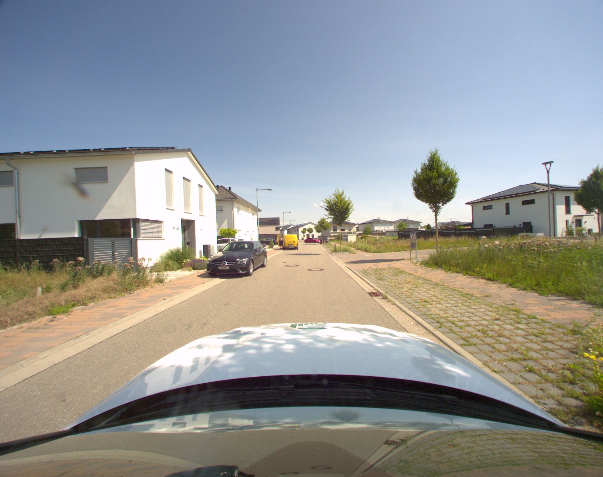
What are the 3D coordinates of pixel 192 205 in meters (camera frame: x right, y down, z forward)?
(-7.91, -2.20, 15.71)

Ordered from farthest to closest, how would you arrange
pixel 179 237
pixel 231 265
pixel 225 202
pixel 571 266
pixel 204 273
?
pixel 225 202, pixel 179 237, pixel 204 273, pixel 231 265, pixel 571 266

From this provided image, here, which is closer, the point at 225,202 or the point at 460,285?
the point at 460,285

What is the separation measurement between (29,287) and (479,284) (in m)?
11.8

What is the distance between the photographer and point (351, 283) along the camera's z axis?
24.7ft

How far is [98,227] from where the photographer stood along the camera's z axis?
35.6 ft

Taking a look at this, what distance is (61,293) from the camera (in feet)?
18.1

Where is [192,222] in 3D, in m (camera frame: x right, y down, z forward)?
(-8.06, -1.04, 15.99)

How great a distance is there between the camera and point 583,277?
4.95m

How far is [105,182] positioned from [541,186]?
46718 mm

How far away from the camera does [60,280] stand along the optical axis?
6.66 meters

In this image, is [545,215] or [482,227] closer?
[545,215]

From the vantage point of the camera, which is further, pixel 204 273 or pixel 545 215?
pixel 545 215

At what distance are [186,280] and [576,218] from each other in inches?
1763

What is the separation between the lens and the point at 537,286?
5422 millimetres

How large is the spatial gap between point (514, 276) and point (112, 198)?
623 inches

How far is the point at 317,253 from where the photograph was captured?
23.2 metres

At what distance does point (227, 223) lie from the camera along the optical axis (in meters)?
25.2

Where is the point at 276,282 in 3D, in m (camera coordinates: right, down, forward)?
(-1.03, 1.55, 7.85)

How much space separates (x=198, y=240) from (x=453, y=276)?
612 inches

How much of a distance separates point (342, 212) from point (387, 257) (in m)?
6.89

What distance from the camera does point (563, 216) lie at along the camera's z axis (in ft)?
93.5

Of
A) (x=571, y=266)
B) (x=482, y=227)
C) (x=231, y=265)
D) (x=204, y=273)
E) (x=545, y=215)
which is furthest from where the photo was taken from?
(x=482, y=227)
